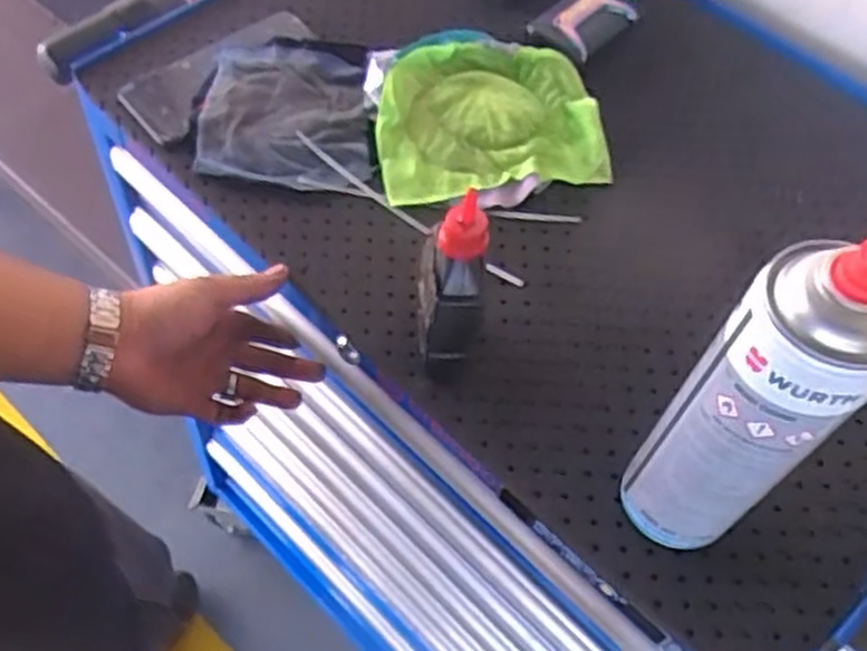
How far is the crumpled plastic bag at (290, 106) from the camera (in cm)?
65.3
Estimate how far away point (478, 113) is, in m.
0.627
